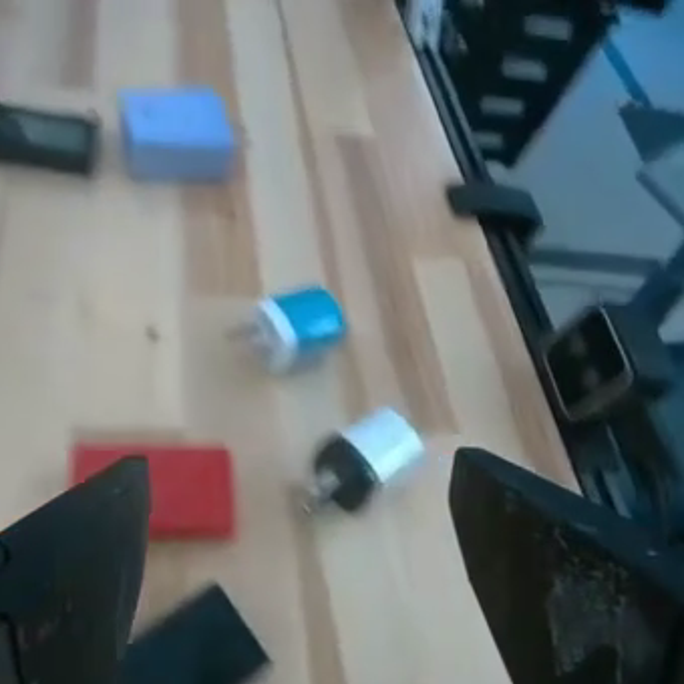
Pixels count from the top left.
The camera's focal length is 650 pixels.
<question>Which half of the photo, left or right, would you crop off to get rid of the light-blue block located at column 176, row 127?</question>
<answer>left</answer>
<question>If one arm comes in from the left edge of the photo and another from the right, which arm is farther from the light-blue block located at column 176, row 127, right or left?</question>
<answer>right</answer>
<question>Would someone who claims the red block located at column 194, row 511 lies left of the image centre be mistaken?</question>
<answer>no</answer>
<question>Should a planner that only sees the right half of the picture be able to grasp the red block located at column 194, row 511?</question>
<answer>no</answer>
